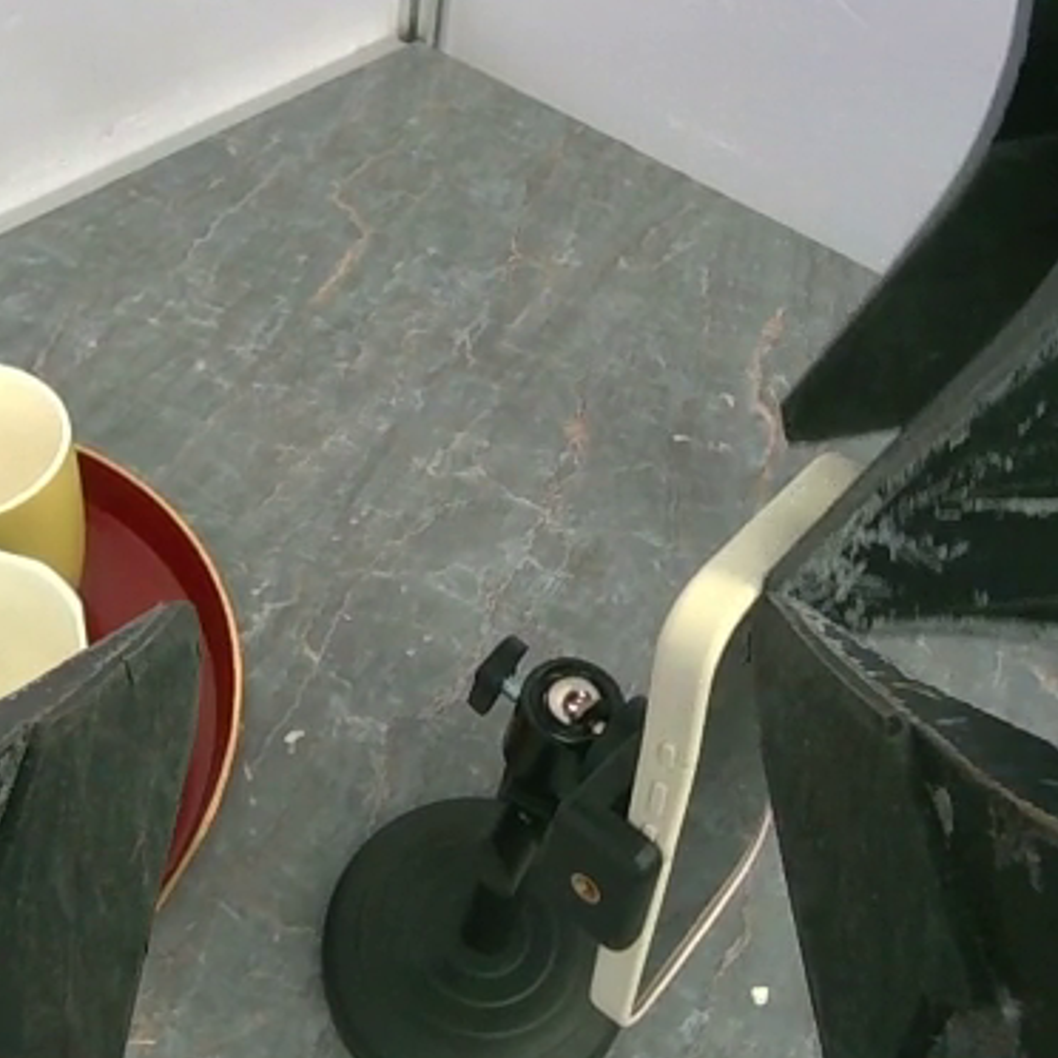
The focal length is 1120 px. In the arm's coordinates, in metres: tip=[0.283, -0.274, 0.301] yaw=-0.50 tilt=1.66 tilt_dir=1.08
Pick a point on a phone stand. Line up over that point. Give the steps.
Phone stand: pixel (476, 911)
Going straight down, the gripper lands: below the picture
Offset right in the picture ≈ 0.022 m
Offset up in the picture ≈ 0.072 m
Picture right, in the arm's axes = (cos(yaw), sin(yaw)) = (cos(-0.50), sin(-0.50)) = (0.878, -0.479)
Picture up, in the arm's axes = (-sin(yaw), cos(yaw)) = (0.479, 0.878)
Move = offset right × picture right + offset up × picture up = 0.022 × (0.878, -0.479) + 0.072 × (0.479, 0.878) = (0.054, 0.053) m
Target = tip + move = (0.283, -0.274) + (0.054, 0.053) = (0.337, -0.221) m
Distance to move = √(0.054² + 0.053²) = 0.076 m
Lined up before the move (within 0.02 m)? 0.076 ≥ 0.02, so no
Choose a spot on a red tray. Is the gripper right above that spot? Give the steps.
Red tray: pixel (146, 558)
Going straight down, the gripper lands: below the picture
Offset right in the picture ≈ -0.123 m
Offset up in the picture ≈ 0.234 m
Picture right, in the arm's axes = (cos(yaw), sin(yaw)) = (cos(-0.50), sin(-0.50)) = (0.878, -0.479)
Picture up, in the arm's axes = (-sin(yaw), cos(yaw)) = (0.479, 0.878)
Move = offset right × picture right + offset up × picture up = -0.123 × (0.878, -0.479) + 0.234 × (0.479, 0.878) = (0.004, 0.264) m
Target = tip + move = (0.283, -0.274) + (0.004, 0.264) = (0.287, -0.010) m
Distance to move = √(0.004² + 0.264²) = 0.264 m
Lined up (within 0.02 m)? 0.264 ≥ 0.02, so no
